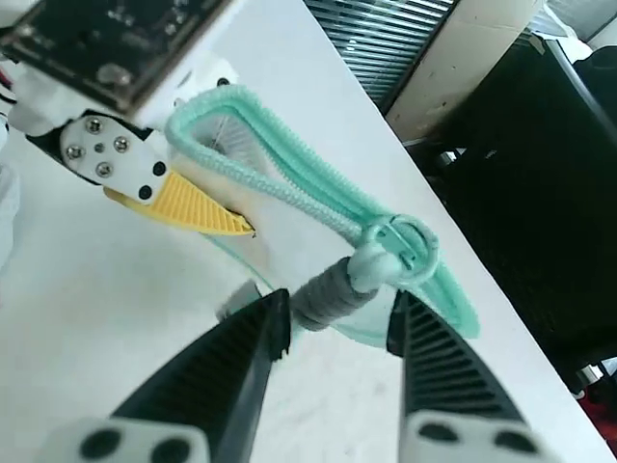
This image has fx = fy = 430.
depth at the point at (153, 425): 3.0 in
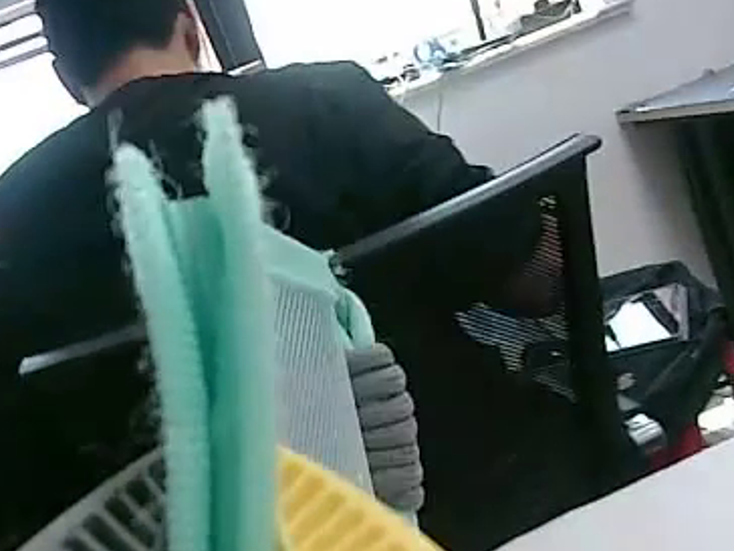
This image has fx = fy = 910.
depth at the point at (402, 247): 26.3 in
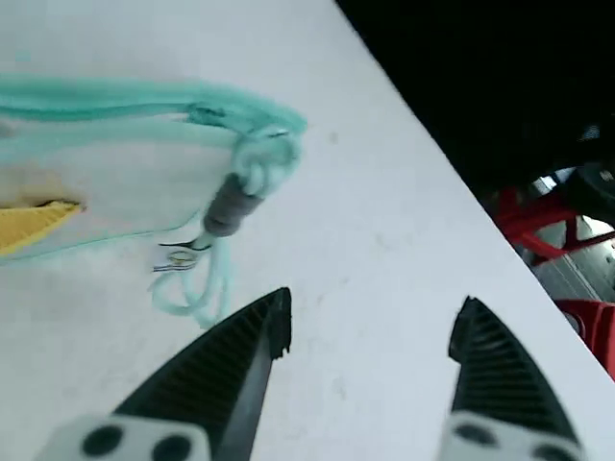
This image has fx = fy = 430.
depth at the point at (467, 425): 3.2 in
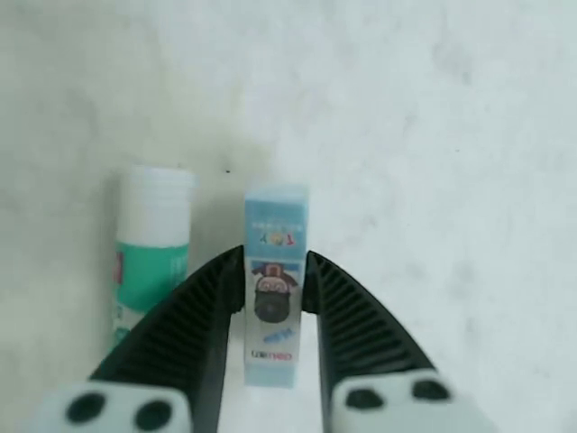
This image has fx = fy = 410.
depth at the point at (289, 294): 5.0 in
